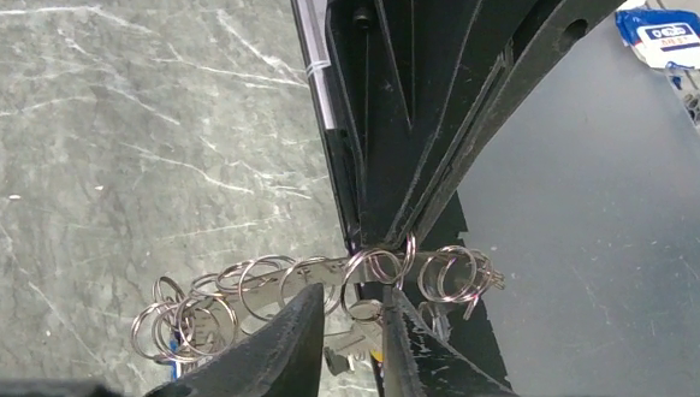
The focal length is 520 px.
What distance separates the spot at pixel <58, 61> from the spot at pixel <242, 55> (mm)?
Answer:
It's about 181 millimetres.
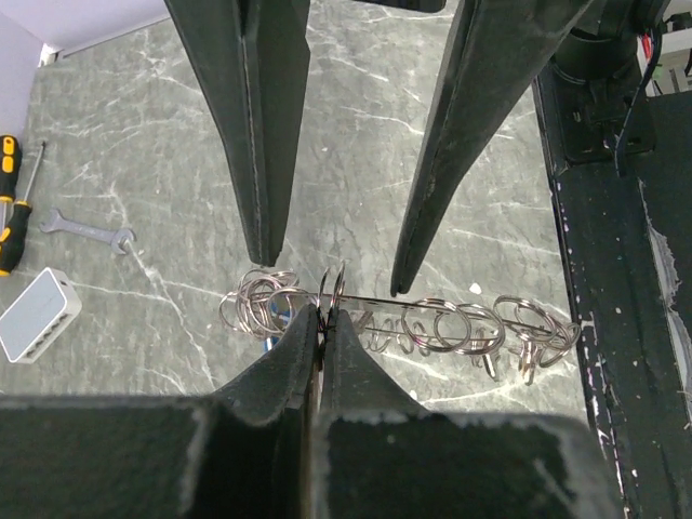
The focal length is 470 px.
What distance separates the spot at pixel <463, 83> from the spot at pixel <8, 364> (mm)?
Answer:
It's about 683 millimetres.
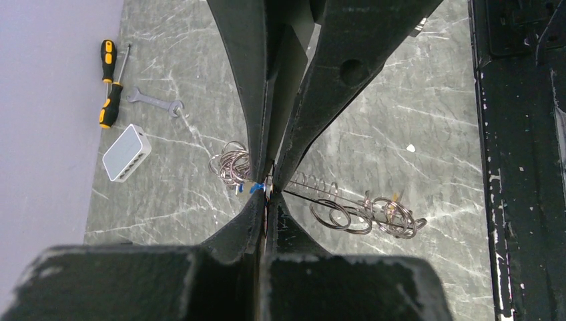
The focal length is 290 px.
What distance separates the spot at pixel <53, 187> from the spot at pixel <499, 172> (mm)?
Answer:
It's about 731 millimetres.
